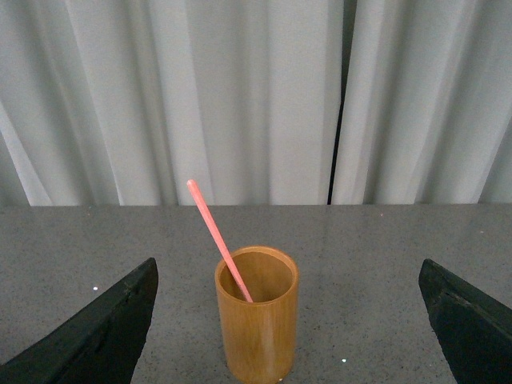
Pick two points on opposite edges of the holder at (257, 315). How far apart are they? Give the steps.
Physical span ≈ 7.5 cm
Edge pixels: (220, 314), (297, 314)
Apparent span = 297 − 220 = 77 px
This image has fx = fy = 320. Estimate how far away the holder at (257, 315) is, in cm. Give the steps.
Depth = focal length × physical span ÷ apparent span = 320 × 7.5 ÷ 77 = 31.2 cm
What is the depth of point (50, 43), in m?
0.545
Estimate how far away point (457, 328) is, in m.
0.082
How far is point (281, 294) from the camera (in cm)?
35.9
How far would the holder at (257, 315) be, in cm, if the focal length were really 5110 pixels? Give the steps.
Depth = focal length × physical span ÷ apparent span = 5110 × 7.5 ÷ 77 = 497.7 cm
